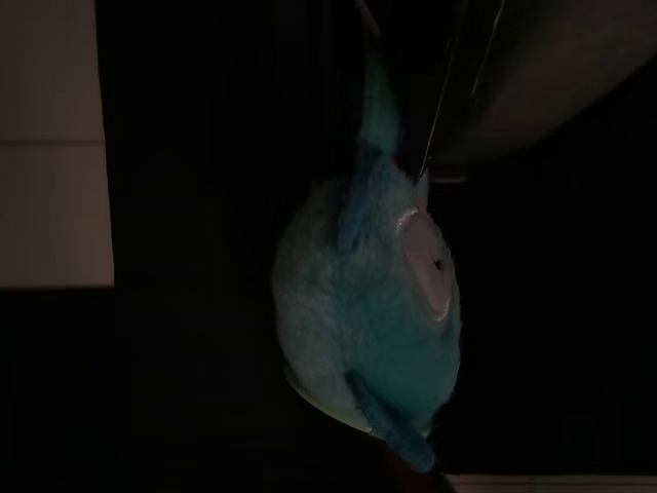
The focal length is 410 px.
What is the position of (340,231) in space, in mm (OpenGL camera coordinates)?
(2, 4, -75)

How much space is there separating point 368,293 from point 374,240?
0.010 m

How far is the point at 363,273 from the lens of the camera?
78 millimetres

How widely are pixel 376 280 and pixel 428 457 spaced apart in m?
0.041

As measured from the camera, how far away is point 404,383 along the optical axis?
85 millimetres

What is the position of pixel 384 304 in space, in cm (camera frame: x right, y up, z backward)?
(1.1, -1.0, -8.0)

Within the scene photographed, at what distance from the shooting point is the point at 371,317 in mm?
80

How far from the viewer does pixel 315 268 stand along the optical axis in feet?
0.259

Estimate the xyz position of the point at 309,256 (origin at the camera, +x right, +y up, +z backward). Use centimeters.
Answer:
(-0.3, -0.1, -8.0)

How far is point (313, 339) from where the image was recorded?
0.270 feet

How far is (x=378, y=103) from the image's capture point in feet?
0.238

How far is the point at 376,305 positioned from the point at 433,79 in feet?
0.139

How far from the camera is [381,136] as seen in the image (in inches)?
2.95

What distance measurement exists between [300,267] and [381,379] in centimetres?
2.8

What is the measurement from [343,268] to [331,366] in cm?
2.1

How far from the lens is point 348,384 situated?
0.274 feet

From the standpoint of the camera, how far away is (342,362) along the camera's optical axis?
81 mm
